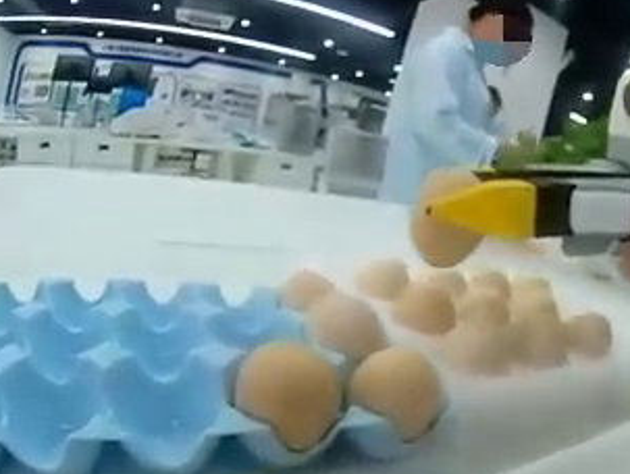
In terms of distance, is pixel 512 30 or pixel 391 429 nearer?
pixel 391 429

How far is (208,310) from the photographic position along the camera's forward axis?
8.50 inches

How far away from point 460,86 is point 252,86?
513.1cm

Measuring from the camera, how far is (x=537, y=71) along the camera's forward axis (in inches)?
133.81

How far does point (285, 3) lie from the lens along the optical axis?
4.916 m

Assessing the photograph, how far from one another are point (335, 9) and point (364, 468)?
5.367 m

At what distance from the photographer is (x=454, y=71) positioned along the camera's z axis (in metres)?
1.244

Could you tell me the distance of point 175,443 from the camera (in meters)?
0.133

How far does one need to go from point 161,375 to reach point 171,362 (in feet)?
0.040

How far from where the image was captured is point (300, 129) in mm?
3527

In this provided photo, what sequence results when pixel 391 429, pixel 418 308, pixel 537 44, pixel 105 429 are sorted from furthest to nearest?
pixel 537 44 > pixel 418 308 > pixel 391 429 > pixel 105 429

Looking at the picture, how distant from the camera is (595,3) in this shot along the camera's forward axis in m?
2.927

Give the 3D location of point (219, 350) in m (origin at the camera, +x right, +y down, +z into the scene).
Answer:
(-0.041, 0.044, 0.174)

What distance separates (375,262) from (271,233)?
30.9 cm

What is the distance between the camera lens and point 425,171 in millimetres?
1317

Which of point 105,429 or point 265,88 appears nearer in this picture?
point 105,429

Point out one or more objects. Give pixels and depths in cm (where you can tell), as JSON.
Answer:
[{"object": "light coat", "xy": [452, 100], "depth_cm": 121.9}, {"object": "green plant", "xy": [558, 146], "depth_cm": 77.9}, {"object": "blue egg tray", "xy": [77, 389]}]

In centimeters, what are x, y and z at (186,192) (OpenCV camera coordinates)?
(-26.1, -9.1, 85.0)
